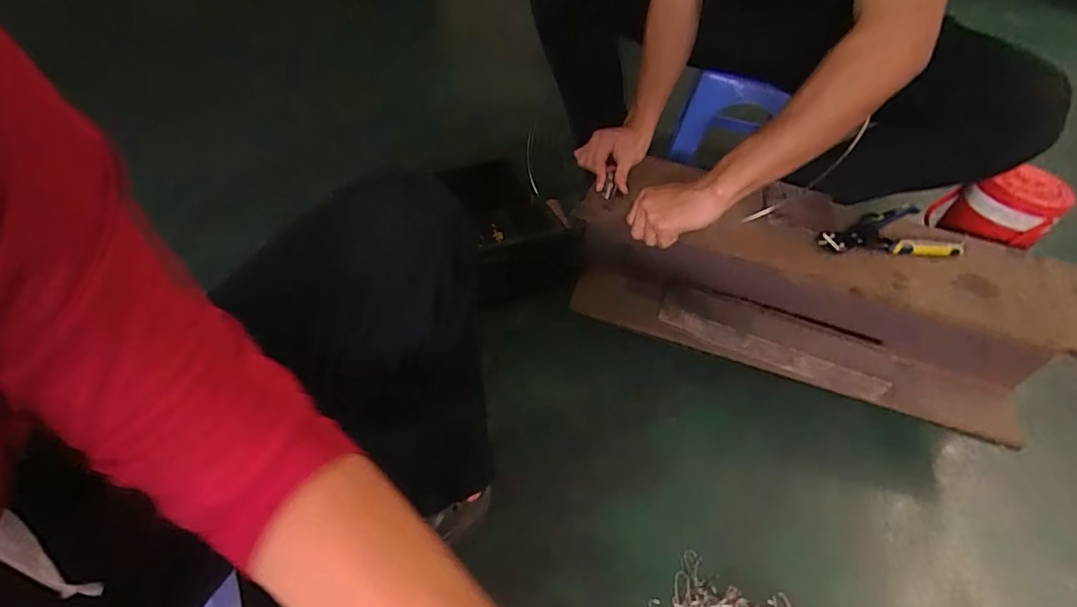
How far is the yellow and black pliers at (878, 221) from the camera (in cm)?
76.3
